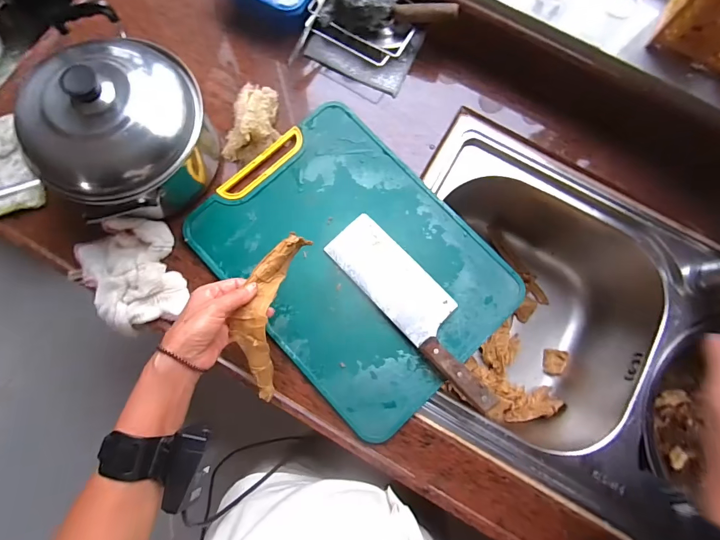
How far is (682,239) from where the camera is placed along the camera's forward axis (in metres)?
0.55

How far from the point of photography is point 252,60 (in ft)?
1.99

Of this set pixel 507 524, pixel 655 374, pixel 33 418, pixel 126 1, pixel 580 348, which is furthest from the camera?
pixel 33 418

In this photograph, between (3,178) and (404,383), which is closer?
(404,383)

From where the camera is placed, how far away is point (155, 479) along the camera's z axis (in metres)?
0.34

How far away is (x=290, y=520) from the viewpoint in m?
0.38

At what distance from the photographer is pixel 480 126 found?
58.6 cm

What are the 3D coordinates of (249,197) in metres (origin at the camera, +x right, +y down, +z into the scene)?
(-0.155, -0.102, 0.542)

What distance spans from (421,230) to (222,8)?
0.48m

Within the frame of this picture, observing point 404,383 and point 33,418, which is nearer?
point 404,383

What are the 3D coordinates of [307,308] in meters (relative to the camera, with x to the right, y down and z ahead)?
(-0.070, 0.051, 0.513)

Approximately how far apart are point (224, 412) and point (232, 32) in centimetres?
65.7

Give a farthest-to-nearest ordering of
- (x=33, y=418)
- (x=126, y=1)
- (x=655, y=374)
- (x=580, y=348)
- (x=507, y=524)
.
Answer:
(x=33, y=418), (x=580, y=348), (x=126, y=1), (x=655, y=374), (x=507, y=524)

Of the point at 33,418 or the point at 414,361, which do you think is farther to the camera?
the point at 33,418

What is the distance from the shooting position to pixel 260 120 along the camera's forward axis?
1.748ft

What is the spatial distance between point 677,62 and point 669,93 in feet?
0.21

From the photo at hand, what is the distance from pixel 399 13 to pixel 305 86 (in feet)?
0.56

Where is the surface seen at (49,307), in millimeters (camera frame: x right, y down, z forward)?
(-1318, 158, 1626)

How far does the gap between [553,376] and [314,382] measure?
46.2 cm

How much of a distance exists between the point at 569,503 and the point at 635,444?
0.13 m

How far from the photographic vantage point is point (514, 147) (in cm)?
58.5

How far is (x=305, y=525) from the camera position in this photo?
1.237 feet

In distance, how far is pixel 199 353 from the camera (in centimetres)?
37.3
